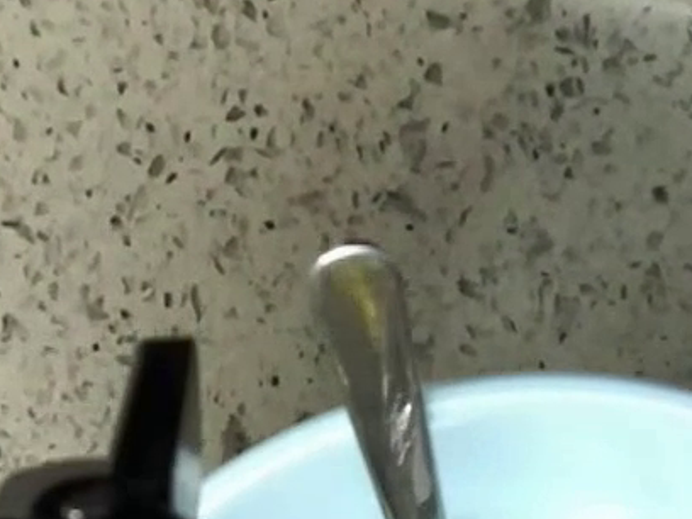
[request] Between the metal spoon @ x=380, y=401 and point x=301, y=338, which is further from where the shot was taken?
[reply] point x=301, y=338
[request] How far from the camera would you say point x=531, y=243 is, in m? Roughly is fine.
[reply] 0.27 m
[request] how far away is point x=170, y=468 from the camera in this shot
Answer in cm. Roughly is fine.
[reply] 12 cm
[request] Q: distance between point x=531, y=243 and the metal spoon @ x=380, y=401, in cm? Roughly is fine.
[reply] 10 cm
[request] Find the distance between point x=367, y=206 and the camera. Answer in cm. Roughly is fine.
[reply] 27 cm
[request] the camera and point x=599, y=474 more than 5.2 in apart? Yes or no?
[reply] yes
